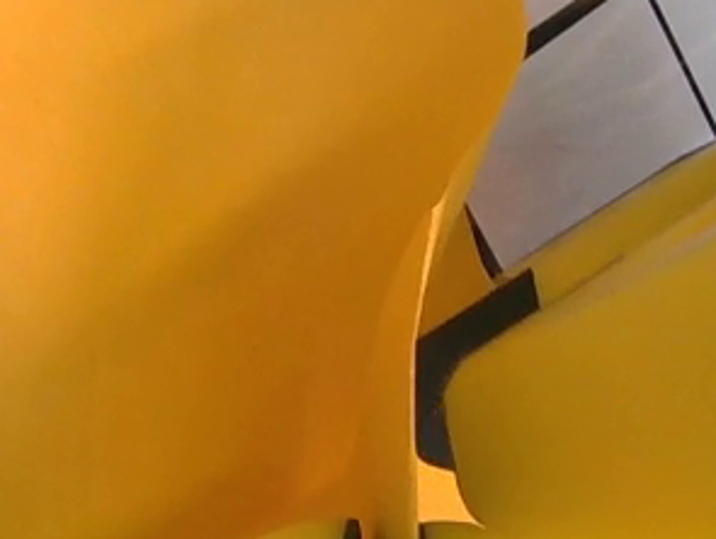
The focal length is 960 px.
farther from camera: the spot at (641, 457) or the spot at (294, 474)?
spot at (294, 474)
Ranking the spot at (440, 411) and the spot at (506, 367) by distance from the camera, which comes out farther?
spot at (440, 411)
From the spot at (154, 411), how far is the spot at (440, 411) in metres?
0.036
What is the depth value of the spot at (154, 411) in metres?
0.105
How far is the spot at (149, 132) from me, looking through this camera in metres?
0.113
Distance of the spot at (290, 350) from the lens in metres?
0.120
